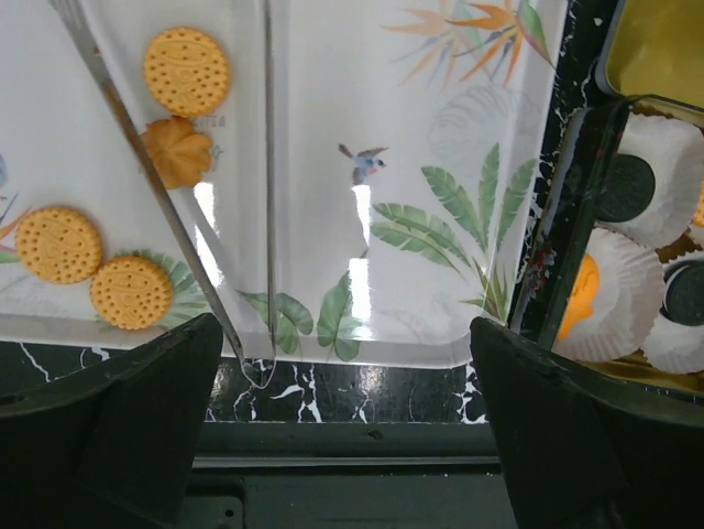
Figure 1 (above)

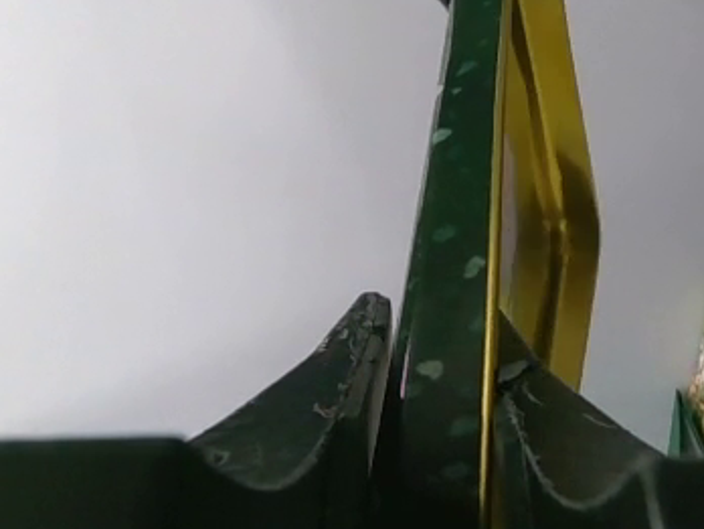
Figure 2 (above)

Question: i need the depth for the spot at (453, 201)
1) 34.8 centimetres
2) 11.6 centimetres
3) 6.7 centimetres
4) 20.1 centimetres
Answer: 2) 11.6 centimetres

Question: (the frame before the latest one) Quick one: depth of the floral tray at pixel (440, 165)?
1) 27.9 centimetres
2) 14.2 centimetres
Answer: 1) 27.9 centimetres

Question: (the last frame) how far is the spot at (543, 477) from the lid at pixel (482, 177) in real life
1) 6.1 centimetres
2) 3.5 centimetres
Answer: 1) 6.1 centimetres

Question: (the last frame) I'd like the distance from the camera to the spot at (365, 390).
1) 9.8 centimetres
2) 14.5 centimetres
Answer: 1) 9.8 centimetres

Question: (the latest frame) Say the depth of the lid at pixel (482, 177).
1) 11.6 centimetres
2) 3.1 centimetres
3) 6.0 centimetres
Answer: 1) 11.6 centimetres

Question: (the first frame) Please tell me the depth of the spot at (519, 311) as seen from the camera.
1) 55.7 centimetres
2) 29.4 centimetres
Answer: 2) 29.4 centimetres

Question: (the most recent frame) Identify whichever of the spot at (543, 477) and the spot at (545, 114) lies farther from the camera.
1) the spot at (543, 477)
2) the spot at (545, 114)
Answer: 2) the spot at (545, 114)

